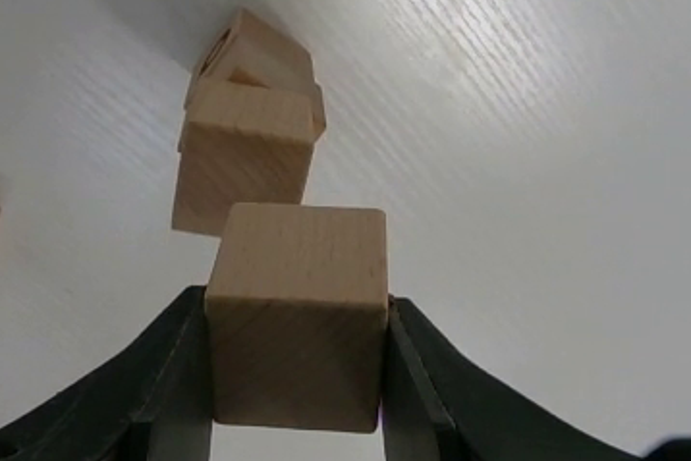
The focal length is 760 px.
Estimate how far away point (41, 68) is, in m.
0.253
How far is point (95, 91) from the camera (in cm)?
25.8
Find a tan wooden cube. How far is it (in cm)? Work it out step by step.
Position in the image: (248, 135)
Endpoints: (181, 153), (307, 172)
Size in pixels = sqrt((307 - 181)**2 + (172 - 153)**2) = 127 px
Real size ~ 2.9 cm
Distance = focal length * real size / size in pixels = 760 * 2.9 / 127 = 17.4 cm
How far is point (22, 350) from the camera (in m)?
0.313
